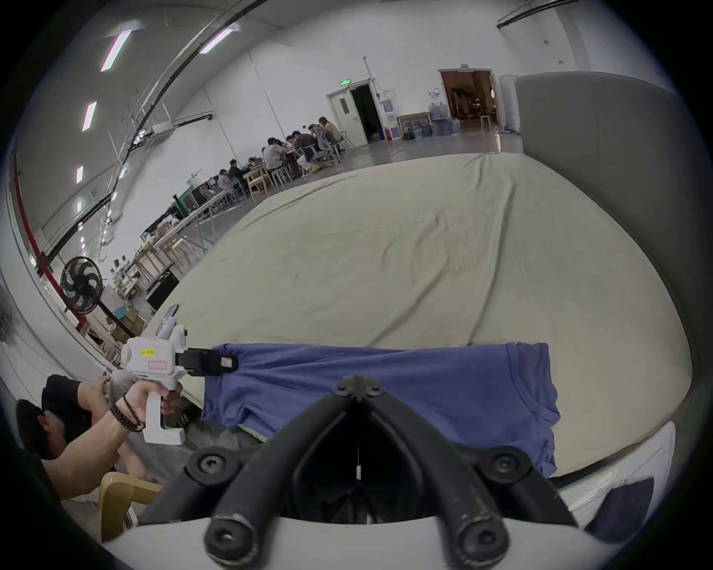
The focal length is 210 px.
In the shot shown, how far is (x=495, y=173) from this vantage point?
70.2 centimetres

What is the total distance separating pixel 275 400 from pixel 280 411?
0.024 m

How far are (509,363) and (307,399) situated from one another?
0.992ft

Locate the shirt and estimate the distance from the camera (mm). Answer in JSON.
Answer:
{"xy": [443, 378], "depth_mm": 246}

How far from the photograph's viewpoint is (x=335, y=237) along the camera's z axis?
65.7 cm

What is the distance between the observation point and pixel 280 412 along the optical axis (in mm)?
286

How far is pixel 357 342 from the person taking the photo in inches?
14.04

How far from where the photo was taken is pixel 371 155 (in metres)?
4.396

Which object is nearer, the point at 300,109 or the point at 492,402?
the point at 492,402

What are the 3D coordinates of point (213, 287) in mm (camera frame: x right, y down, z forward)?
(-570, 8, 718)

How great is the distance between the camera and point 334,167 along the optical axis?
14.479ft

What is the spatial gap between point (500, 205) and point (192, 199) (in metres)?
8.959

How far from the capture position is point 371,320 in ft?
1.256

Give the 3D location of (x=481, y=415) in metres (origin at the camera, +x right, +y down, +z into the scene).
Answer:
(0.156, 0.164, 0.201)

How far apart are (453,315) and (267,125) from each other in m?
8.496

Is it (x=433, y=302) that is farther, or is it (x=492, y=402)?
(x=433, y=302)

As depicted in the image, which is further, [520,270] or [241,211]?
[241,211]

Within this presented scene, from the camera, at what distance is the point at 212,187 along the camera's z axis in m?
6.135
